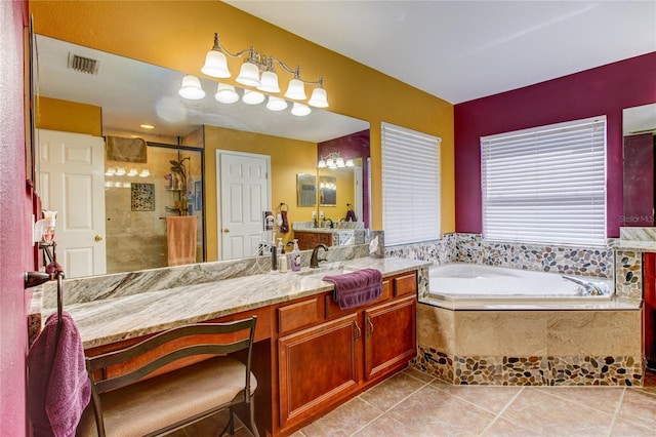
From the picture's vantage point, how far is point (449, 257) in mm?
3885

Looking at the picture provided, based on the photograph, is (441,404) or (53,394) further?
(441,404)

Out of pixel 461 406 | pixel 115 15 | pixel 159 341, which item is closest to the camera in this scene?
pixel 159 341

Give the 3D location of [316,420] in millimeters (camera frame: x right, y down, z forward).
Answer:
(-70, 1203, 1937)

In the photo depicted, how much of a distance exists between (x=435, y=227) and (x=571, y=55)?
195 centimetres

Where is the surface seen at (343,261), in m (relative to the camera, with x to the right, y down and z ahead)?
(0.13, 0.36, 2.73)

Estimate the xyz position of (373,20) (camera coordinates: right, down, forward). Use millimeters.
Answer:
(317, -1377, 2252)

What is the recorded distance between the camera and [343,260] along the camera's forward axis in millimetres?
2756

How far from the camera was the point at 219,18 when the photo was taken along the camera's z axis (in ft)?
6.70

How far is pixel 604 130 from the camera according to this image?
294 cm

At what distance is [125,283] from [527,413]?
2422mm

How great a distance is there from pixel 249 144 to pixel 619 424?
276 cm

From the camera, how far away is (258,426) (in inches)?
70.1

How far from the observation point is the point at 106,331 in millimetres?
1197

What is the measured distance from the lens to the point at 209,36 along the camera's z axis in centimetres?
201

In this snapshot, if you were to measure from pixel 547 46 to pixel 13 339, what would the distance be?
3.48m

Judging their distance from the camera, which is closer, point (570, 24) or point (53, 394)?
point (53, 394)

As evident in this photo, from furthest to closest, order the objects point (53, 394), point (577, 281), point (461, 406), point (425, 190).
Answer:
point (425, 190)
point (577, 281)
point (461, 406)
point (53, 394)

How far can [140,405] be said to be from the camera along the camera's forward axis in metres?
1.27

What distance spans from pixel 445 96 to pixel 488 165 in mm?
926

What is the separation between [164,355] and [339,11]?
7.30ft

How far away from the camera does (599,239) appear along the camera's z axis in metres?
2.99

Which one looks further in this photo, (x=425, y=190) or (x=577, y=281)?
(x=425, y=190)
